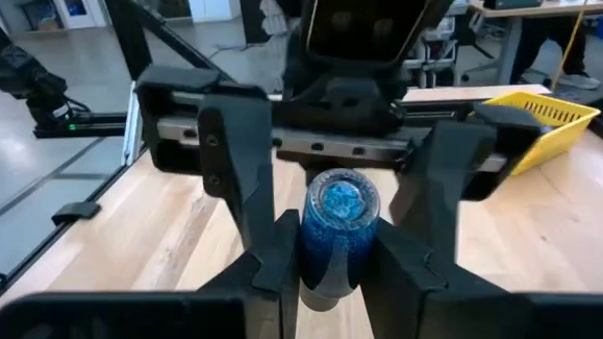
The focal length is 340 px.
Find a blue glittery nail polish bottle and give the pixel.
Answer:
[342, 226]

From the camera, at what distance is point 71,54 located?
4203mm

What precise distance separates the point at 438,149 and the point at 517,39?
2.591 meters

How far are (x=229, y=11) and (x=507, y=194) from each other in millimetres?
5136

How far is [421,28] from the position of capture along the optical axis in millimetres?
145

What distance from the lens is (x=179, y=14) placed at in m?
4.750

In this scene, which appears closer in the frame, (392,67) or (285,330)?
(285,330)

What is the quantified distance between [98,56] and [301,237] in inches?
191.78

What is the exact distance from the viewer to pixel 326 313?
0.961ft

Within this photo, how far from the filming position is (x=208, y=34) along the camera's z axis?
182.02 inches

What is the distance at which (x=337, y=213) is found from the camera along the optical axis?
0.251ft

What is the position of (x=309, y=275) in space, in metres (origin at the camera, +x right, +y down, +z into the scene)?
(0.002, 0.027, 0.087)

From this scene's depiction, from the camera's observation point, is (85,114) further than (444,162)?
Yes

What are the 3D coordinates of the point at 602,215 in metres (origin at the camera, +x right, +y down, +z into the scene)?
(0.325, 0.050, 0.367)

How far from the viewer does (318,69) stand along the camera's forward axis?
0.159m

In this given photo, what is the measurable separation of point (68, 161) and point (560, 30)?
3557mm

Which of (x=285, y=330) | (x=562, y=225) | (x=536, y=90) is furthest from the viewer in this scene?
(x=536, y=90)

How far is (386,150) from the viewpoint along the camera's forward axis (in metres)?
0.167
